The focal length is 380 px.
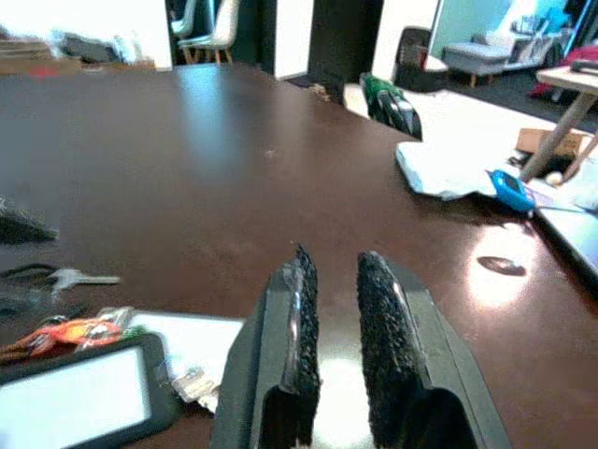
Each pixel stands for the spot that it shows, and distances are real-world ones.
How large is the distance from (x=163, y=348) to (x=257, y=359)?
0.648ft

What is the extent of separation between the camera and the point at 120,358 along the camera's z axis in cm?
23.3

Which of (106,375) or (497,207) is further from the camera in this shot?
(497,207)

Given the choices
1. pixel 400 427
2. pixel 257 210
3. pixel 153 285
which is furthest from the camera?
pixel 257 210

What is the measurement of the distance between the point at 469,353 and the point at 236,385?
0.146 ft

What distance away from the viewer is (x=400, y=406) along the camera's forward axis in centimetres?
7.1

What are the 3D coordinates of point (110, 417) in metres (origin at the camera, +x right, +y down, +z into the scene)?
(-0.100, 0.105, 0.201)

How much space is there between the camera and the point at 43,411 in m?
0.201

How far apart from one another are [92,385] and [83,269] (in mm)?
128

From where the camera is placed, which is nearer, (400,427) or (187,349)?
(400,427)

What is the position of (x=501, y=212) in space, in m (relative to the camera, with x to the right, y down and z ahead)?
(0.232, -0.008, 0.435)

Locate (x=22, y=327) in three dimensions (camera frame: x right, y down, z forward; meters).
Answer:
(-0.189, 0.074, 0.259)

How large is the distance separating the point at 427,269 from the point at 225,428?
0.307 m

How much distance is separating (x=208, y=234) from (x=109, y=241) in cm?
9.0

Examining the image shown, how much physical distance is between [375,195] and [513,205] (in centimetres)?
15.4

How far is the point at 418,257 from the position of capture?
357mm

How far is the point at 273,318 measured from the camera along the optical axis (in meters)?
0.078

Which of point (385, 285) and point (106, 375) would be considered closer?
point (385, 285)

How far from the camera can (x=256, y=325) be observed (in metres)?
0.080

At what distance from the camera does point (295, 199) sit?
442 mm

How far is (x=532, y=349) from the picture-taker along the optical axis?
265 millimetres

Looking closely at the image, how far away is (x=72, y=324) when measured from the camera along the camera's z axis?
25.8 centimetres

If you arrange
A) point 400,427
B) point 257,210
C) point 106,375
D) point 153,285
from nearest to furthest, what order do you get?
point 400,427, point 106,375, point 153,285, point 257,210
